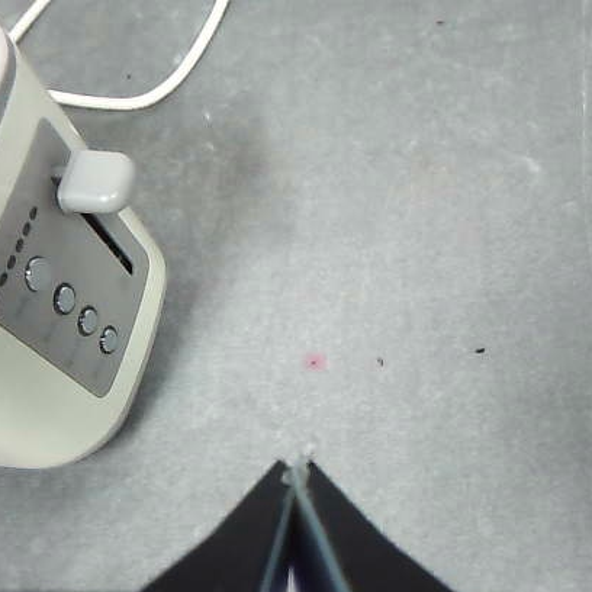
| left-right and up-down from the tool axis to the button at pixel [38, 274] | Left by 10.5 centimeters, up by 0.5 centimeters |
| the button at pixel [38, 274] forward separation from the gripper tips along the gripper's axis | 13.7 centimeters |
